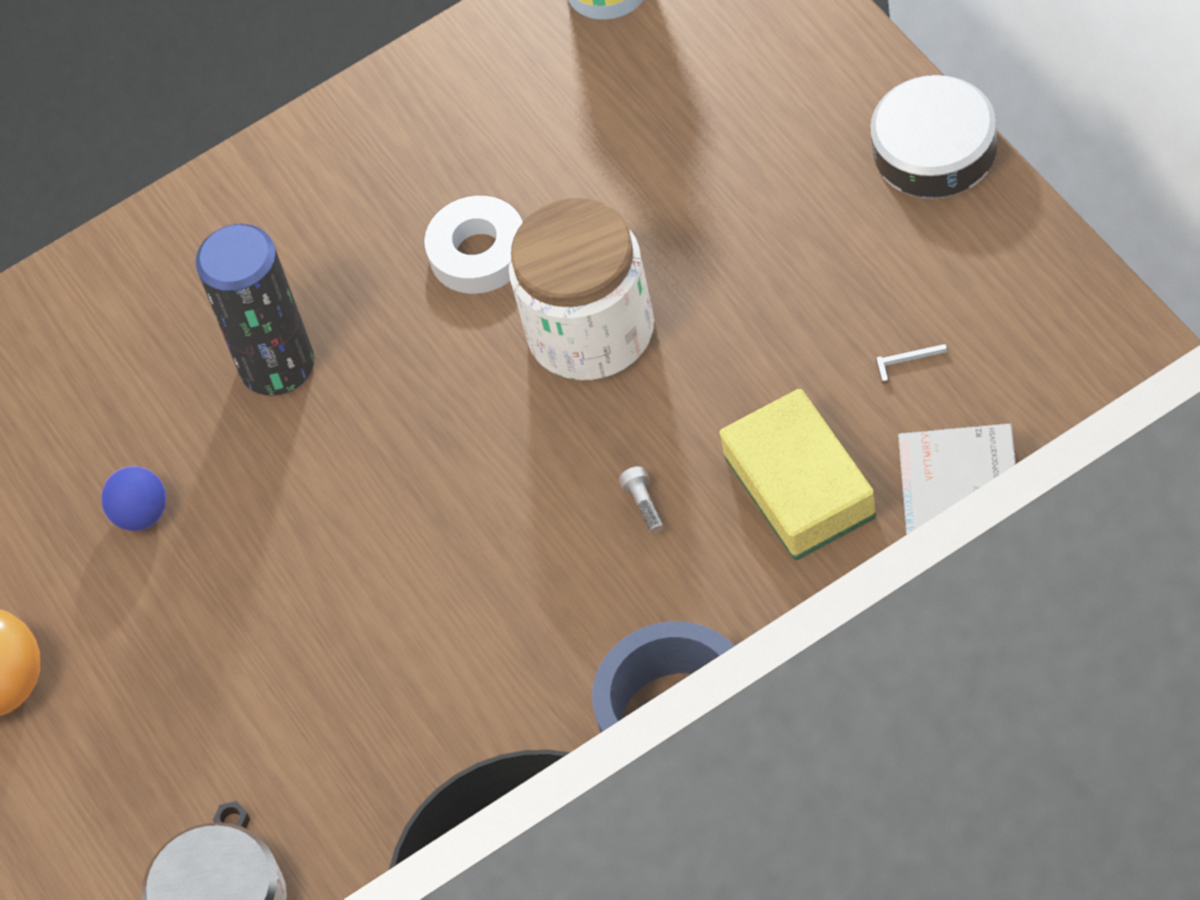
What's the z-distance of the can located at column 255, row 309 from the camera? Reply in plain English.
Maybe 2.23 m.

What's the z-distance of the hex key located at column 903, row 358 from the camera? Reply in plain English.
Maybe 2.26 m.

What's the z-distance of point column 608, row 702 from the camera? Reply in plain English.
Maybe 2.10 m.

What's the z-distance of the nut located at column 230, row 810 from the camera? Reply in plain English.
Maybe 2.15 m.

